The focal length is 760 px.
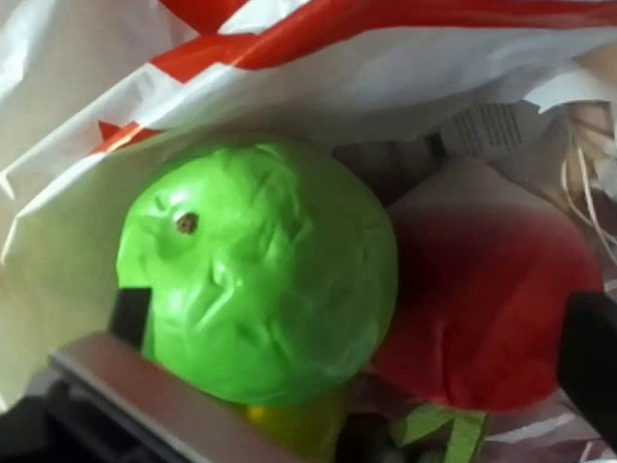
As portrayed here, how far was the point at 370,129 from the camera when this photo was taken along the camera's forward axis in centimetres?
22.9

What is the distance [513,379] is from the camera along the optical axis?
234 mm

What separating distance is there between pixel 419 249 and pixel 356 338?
0.05 metres

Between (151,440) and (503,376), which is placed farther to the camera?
(503,376)

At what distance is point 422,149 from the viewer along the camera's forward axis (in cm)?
25.4

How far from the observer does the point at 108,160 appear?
19.7 centimetres

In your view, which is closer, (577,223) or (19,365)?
(19,365)

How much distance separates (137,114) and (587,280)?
0.474 feet

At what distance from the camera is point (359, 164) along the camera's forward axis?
25.3 centimetres

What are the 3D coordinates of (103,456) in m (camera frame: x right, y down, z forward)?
(-0.027, 0.029, 0.097)

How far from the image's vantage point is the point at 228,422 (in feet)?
0.31

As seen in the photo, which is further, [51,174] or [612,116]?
[612,116]

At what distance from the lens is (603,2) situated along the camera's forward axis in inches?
6.64

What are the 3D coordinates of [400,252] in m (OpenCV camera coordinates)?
(0.028, 0.006, 0.241)

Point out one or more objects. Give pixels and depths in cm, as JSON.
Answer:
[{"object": "wrinkled green fruit", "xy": [260, 272], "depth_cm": 18.2}]

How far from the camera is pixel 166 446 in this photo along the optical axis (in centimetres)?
8.9

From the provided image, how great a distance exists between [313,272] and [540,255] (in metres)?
0.08
